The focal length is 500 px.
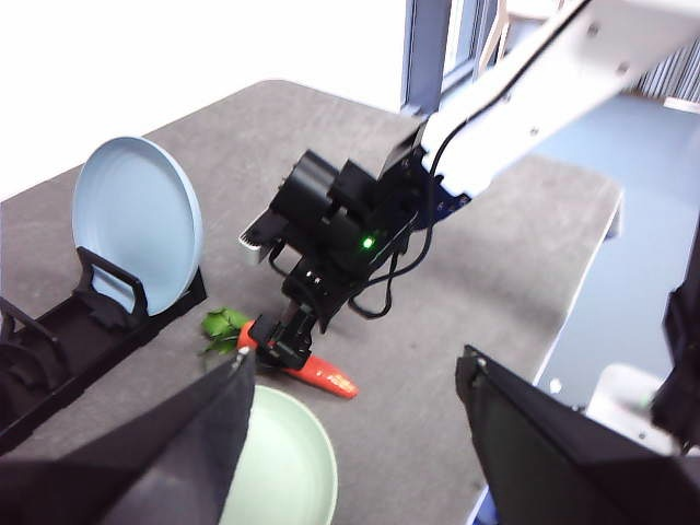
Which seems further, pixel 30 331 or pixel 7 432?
pixel 30 331

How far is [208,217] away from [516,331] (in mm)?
462

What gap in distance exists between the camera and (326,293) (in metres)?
0.469

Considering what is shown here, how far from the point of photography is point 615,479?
68 mm

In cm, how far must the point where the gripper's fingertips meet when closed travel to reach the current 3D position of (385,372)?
41.5

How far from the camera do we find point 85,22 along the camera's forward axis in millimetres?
769

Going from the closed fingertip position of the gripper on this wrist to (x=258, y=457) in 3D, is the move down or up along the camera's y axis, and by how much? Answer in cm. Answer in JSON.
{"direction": "down", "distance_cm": 15.1}

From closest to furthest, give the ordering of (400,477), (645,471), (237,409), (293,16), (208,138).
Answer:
(645,471) → (237,409) → (400,477) → (208,138) → (293,16)

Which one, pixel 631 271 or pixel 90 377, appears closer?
pixel 90 377

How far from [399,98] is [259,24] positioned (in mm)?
812

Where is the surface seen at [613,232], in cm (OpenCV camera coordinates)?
(42.2, -5.1, 82.6)

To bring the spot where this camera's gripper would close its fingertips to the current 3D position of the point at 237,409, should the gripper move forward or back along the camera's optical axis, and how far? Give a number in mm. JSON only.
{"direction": "back", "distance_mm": 19}

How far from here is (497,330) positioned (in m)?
0.583

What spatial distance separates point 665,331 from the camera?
485mm

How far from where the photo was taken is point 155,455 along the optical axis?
80mm

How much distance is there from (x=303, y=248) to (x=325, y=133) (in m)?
0.546

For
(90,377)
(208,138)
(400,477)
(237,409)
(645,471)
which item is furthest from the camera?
(208,138)

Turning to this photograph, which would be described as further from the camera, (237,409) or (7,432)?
(7,432)

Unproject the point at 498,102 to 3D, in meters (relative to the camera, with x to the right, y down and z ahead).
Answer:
(0.098, -0.113, 0.350)

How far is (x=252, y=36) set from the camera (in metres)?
1.077

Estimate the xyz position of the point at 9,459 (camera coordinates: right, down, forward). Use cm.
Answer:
(-31.9, 18.0, 45.3)

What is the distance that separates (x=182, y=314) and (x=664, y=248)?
1955 mm

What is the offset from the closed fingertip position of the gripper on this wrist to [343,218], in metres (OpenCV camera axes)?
(-0.012, -0.065, 0.285)

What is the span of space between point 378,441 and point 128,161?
415 millimetres

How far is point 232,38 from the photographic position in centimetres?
103.2

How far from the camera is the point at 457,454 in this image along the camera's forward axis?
18.43 inches

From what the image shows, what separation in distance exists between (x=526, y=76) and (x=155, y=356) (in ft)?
1.496
